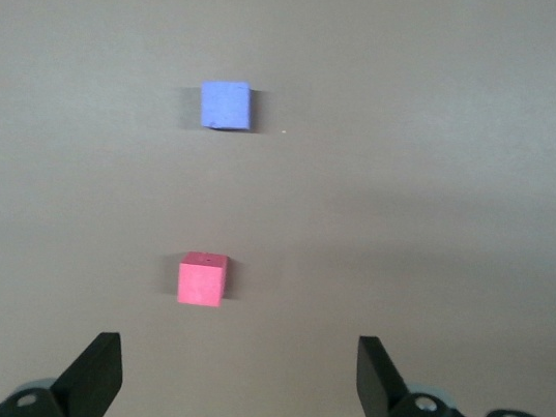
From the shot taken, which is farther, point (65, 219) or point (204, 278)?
point (65, 219)

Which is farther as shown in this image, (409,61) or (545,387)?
(545,387)

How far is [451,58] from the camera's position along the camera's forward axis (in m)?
0.576

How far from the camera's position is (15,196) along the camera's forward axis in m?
0.594

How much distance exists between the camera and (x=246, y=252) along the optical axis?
0.615 metres

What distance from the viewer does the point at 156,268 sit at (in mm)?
616

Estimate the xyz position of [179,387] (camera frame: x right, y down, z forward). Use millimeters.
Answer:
(-161, 293, 648)

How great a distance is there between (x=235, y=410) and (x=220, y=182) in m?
0.376

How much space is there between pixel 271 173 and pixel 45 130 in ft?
1.123

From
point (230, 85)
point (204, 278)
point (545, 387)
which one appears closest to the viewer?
point (230, 85)

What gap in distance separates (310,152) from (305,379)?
1.191ft

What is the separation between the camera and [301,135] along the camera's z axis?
1.934 feet

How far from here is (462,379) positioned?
0.654 metres

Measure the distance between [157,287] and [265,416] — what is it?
27.9 cm

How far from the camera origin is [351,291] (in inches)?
24.72

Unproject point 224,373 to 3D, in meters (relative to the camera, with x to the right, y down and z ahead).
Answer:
(-0.087, 0.266, 0.645)

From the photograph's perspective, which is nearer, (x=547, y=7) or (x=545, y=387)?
(x=547, y=7)

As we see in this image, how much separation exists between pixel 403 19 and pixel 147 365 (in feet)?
2.147

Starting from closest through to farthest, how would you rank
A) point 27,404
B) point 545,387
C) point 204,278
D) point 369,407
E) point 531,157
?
point 27,404, point 369,407, point 204,278, point 531,157, point 545,387

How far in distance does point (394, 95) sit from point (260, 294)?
14.12 inches

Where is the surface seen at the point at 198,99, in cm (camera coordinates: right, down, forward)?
(-11.6, -15.8, 57.8)

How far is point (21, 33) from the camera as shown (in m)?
0.558

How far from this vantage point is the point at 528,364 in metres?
0.653
